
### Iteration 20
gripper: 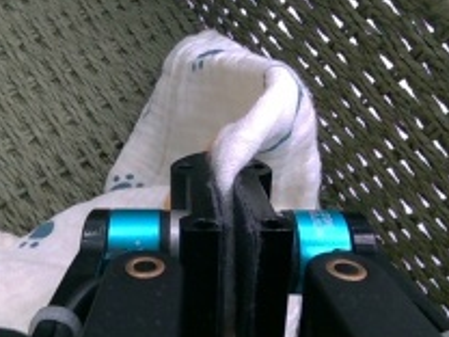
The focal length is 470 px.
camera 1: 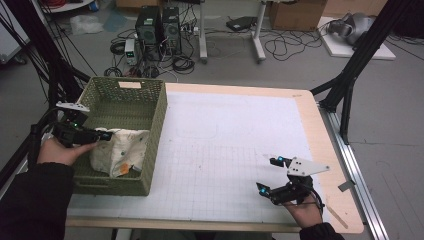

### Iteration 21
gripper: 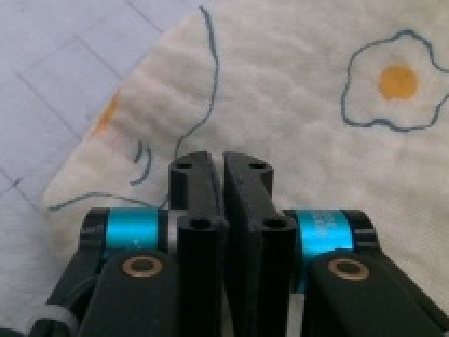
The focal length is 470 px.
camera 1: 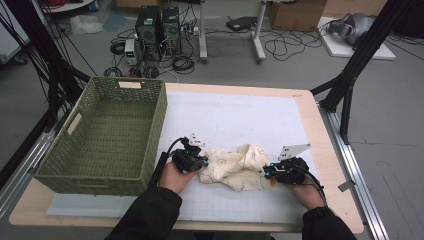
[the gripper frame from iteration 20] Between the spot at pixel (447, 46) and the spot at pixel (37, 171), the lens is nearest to the spot at pixel (447, 46).
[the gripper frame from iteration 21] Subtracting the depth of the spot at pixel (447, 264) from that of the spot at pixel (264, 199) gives -21 millimeters.
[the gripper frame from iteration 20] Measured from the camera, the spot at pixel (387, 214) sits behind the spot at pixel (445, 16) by 60 millimeters.
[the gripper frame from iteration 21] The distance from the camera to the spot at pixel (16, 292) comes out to 98 millimeters.
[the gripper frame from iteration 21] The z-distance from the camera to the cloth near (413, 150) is 116 millimeters.
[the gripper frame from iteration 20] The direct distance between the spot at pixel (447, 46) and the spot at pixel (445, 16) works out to 10 millimeters.
